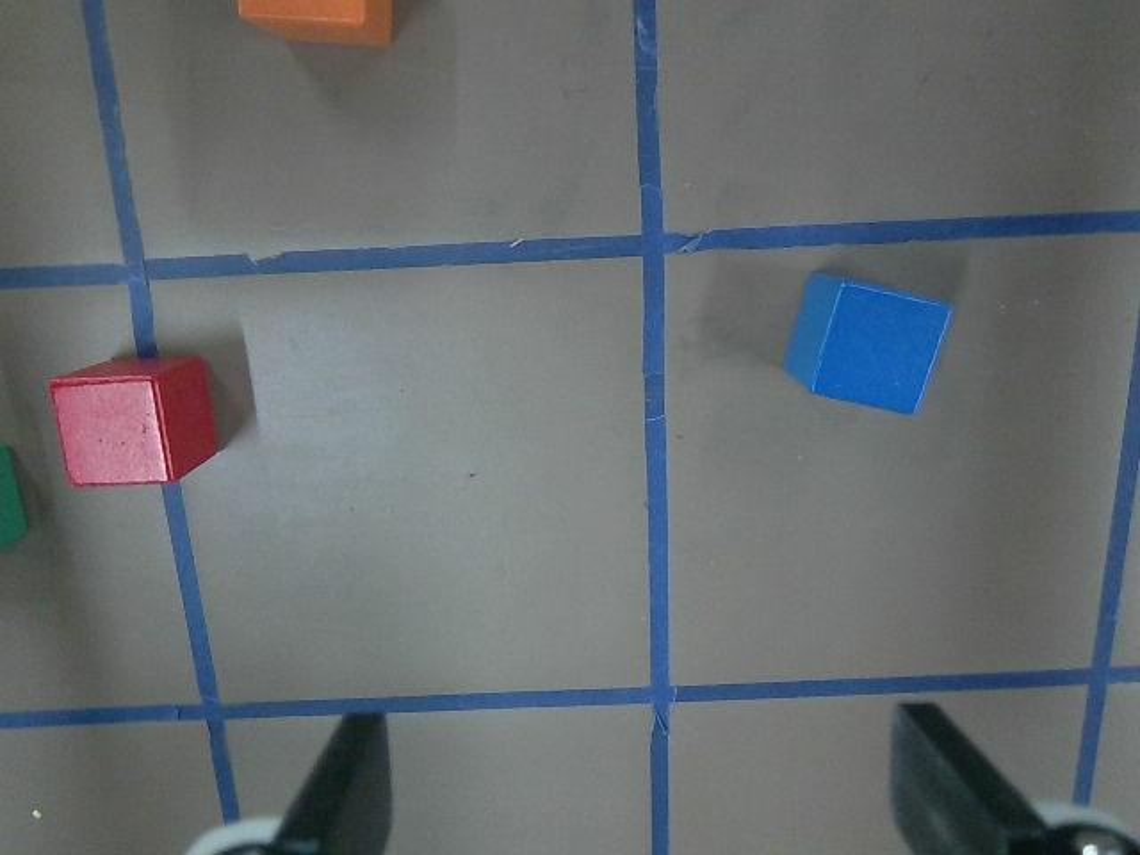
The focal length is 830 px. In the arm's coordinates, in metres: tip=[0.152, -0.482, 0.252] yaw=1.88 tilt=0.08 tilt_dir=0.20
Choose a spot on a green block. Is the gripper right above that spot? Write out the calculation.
Green block: pixel (13, 524)
Spot straight below the gripper: (602, 443)
Gap right in the picture ~ -0.298 m
Gap up in the picture ~ -0.034 m
Picture right, in the arm's axes = (cos(yaw), sin(yaw)) = (cos(1.88), sin(1.88)) = (-0.304, 0.953)
Picture up, in the arm's axes = (-sin(yaw), cos(yaw)) = (-0.953, -0.304)
Move = gap right * picture right + gap up * picture up = -0.298 * (-0.304, 0.953) + (-0.034) * (-0.953, -0.304) = (0.123, -0.274) m
Target = tip + move = (0.152, -0.482) + (0.123, -0.274) = (0.275, -0.756) m
Length of the move = sqrt(0.123**2 + (-0.274)**2) = 0.300 m
Lined up (within 0.02 m)? 0.300 >= 0.02, so no
